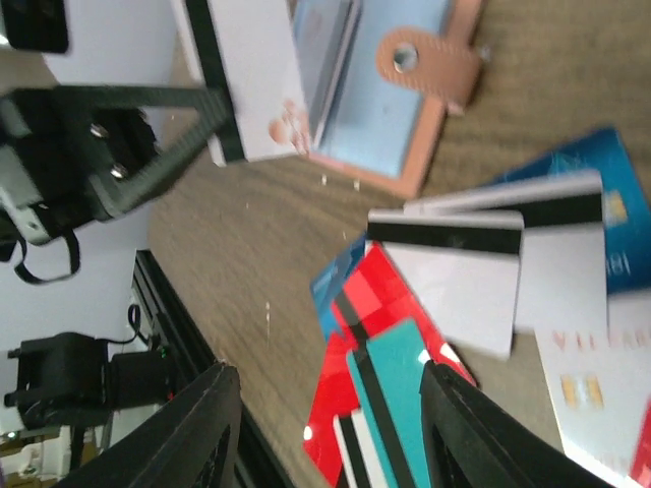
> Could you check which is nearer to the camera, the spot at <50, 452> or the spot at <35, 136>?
spot at <35, 136>
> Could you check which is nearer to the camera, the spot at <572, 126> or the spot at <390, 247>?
spot at <572, 126>
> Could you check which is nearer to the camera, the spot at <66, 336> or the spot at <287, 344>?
spot at <287, 344>
